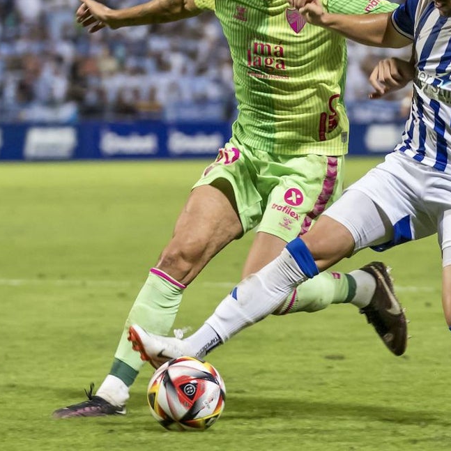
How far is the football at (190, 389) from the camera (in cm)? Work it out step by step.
Edge pixels: (146, 393), (225, 393)
True size ≈ 32.3 cm
Apparent size = 225 - 146 = 79 px
Focal length ≈ 2620 px
Distance = focal length · true size / apparent size = 2620 · 32.3 / 79 = 1071.2 cm
